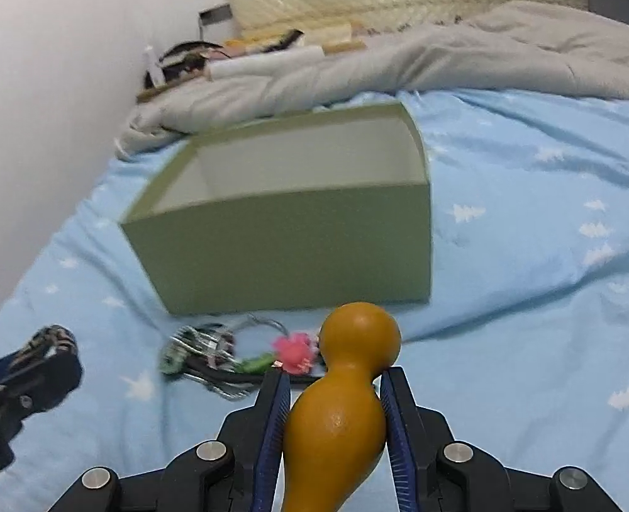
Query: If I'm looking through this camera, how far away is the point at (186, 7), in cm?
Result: 159.7
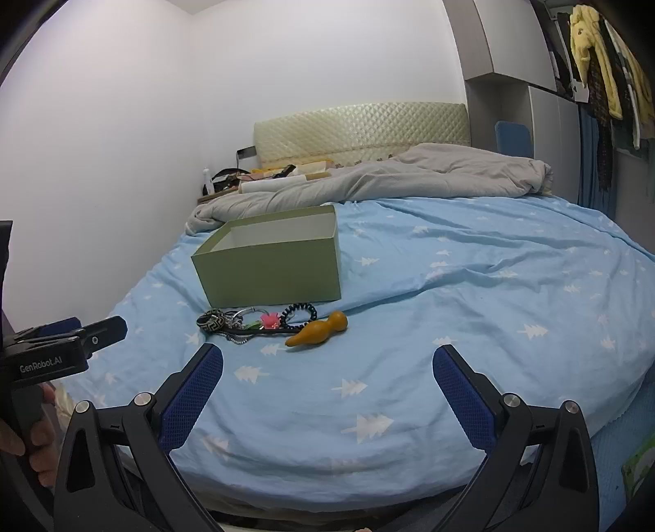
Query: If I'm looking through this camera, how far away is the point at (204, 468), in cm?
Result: 17.8
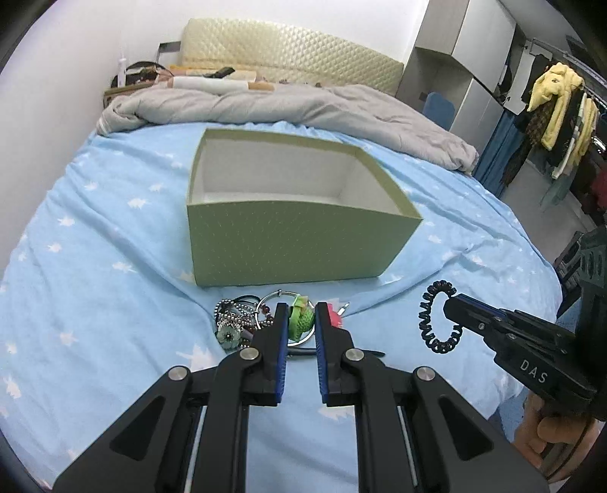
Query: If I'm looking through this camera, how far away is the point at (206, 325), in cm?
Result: 20.1
